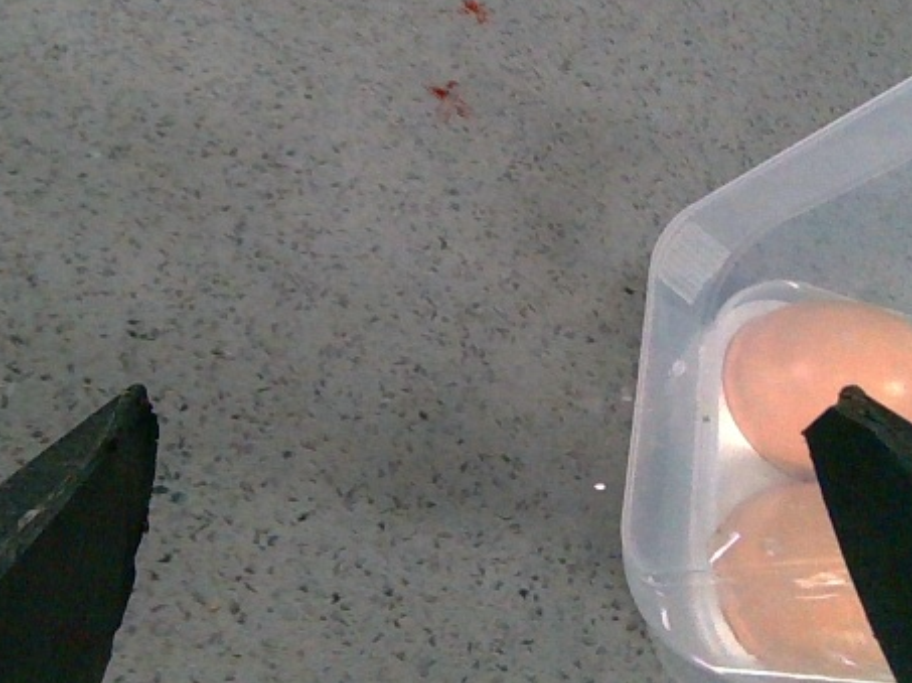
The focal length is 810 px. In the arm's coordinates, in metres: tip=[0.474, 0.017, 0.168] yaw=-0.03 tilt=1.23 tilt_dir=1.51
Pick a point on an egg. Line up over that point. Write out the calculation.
Egg: pixel (796, 355)
Going straight down, the gripper lands at: (391, 640)
Gap right in the picture ≈ 0.080 m
Gap up in the picture ≈ 0.044 m
Picture right, in the arm's axes = (cos(yaw), sin(yaw)) = (cos(-0.03), sin(-0.03)) = (1.000, -0.030)
Picture up, in the arm's axes = (-sin(yaw), cos(yaw)) = (0.030, 1.000)
Move = gap right * picture right + gap up * picture up = 0.080 * (1.000, -0.030) + 0.044 * (0.030, 1.000) = (0.081, 0.042) m
New position = tip + move = (0.474, 0.017) + (0.081, 0.042) = (0.555, 0.059) m
Distance to move = sqrt(0.081^2 + 0.042^2) = 0.091 m
Lined up before moving (within 0.02 m)? 0.091 >= 0.02, so no
